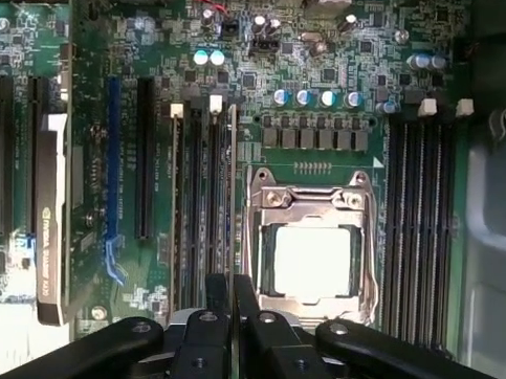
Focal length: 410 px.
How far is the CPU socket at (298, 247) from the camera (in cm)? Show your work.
Physical size ≈ 7.5 cm
Edges: (243, 247), (374, 247)
Apparent size = 374 - 243 = 131 px
Distance = focal length * physical size / apparent size = 410 * 7.5 / 131 = 23.5 cm
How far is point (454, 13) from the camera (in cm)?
23.6
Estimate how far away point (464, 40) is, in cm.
23.6
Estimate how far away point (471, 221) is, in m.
0.236
